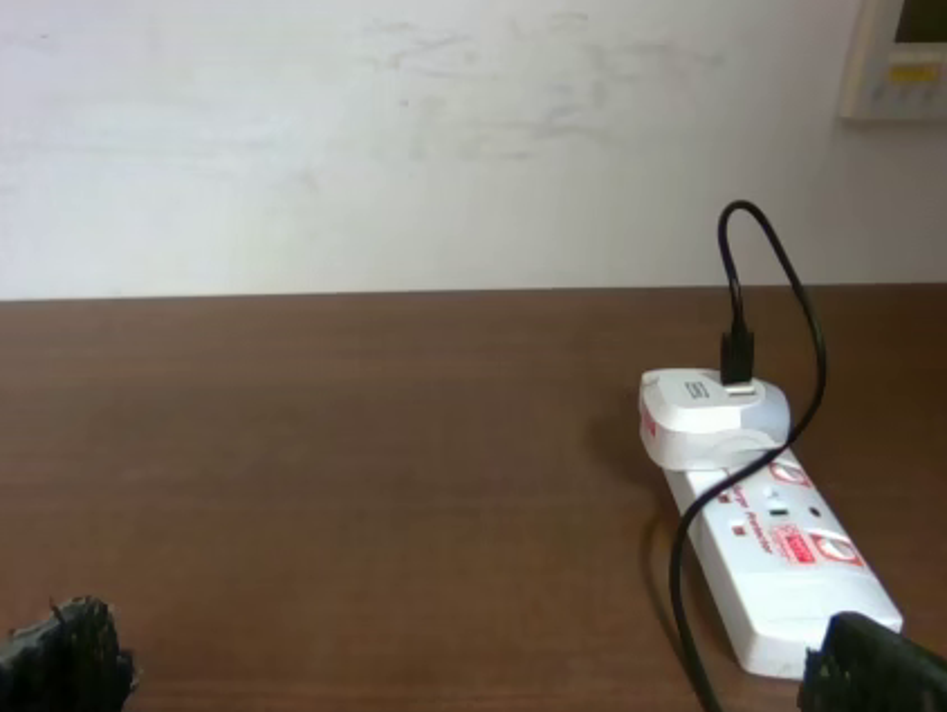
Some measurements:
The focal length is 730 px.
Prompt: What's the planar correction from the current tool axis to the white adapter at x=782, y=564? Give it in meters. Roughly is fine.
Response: Move 0.13 m right and 0.13 m down.

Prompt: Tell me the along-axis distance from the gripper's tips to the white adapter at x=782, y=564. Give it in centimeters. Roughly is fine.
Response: I'd say 17 cm.

